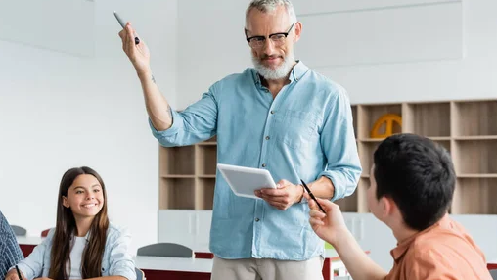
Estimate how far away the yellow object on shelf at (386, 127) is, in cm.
789.1
